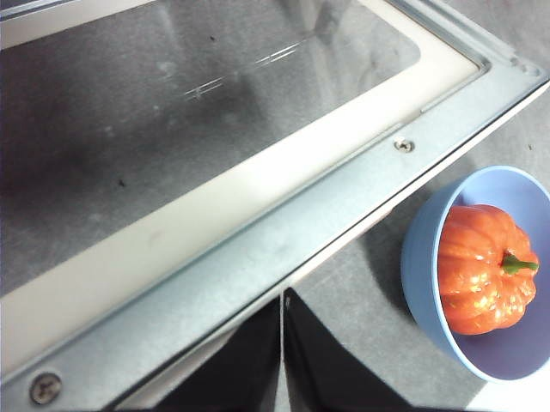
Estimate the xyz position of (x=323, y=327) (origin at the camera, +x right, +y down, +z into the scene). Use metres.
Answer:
(0.010, 0.029, 0.092)

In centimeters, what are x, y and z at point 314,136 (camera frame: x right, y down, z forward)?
(1.4, -3.0, 16.3)

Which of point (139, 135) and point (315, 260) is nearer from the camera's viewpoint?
point (315, 260)

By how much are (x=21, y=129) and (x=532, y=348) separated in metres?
0.33

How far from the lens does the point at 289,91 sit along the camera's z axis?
254mm

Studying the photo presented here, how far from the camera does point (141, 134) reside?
21.4 cm

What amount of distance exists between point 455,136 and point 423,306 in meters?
0.12

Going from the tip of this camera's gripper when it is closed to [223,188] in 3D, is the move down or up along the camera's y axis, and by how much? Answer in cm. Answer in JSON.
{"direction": "up", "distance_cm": 3.6}

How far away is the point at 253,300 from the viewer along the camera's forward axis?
0.12 metres

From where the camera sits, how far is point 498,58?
0.19m

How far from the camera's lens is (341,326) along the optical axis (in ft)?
0.85

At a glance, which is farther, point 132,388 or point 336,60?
point 336,60

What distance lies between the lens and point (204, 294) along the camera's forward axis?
117 millimetres

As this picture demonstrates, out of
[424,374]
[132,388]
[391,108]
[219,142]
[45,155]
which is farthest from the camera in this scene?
[424,374]

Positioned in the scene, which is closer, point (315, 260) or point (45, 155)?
point (315, 260)

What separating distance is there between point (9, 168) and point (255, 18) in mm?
165

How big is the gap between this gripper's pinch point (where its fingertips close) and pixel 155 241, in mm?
47

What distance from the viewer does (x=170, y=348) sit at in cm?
10.9

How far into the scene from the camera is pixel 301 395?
3.49 inches

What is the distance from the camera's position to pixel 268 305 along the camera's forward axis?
0.11 meters

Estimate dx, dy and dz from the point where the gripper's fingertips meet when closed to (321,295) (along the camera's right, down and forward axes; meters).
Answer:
(0.025, 0.028, 0.131)

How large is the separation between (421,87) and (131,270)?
0.15 metres

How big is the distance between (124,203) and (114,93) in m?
0.06

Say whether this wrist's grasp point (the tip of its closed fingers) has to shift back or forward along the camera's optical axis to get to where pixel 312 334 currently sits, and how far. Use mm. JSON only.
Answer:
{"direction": "back", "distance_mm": 34}

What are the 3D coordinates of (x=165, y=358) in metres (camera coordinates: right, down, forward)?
(-0.032, 0.042, 0.107)

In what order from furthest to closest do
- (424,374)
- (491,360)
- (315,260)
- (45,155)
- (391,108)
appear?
(424,374), (491,360), (45,155), (391,108), (315,260)
